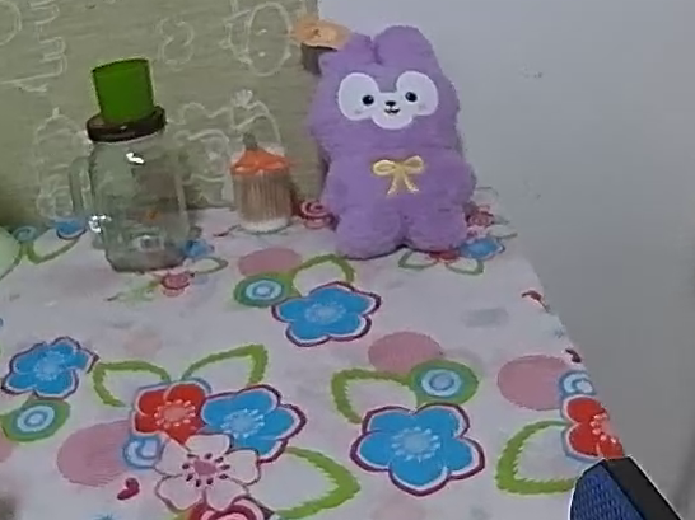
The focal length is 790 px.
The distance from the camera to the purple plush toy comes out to 67 cm.
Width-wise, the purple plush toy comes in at 12 cm.
